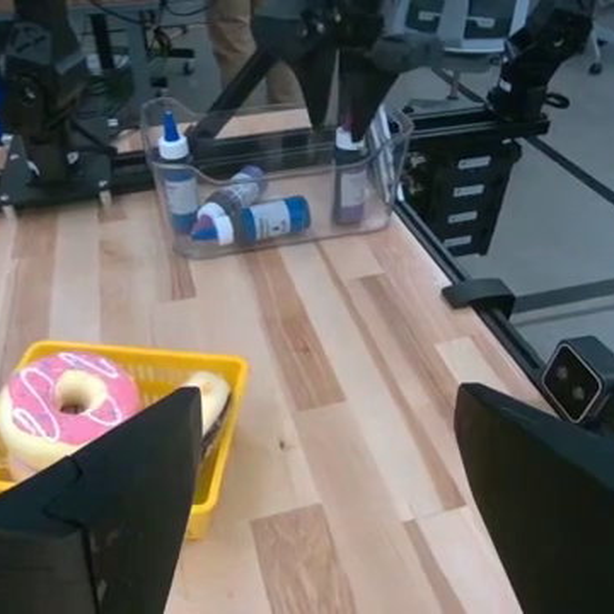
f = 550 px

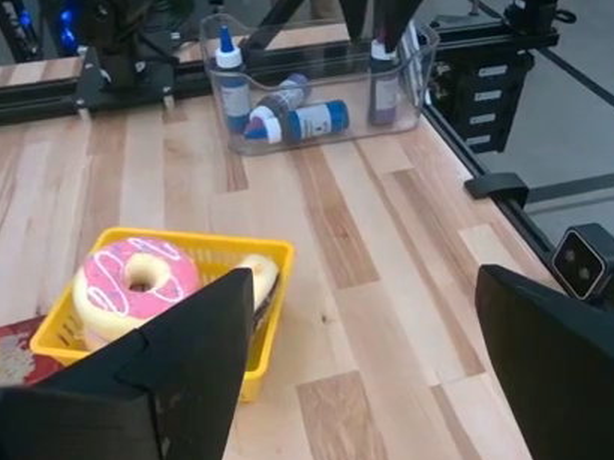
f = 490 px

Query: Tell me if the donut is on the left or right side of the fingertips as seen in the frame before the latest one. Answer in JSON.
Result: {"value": "left"}
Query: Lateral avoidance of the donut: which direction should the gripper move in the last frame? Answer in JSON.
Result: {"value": "right"}
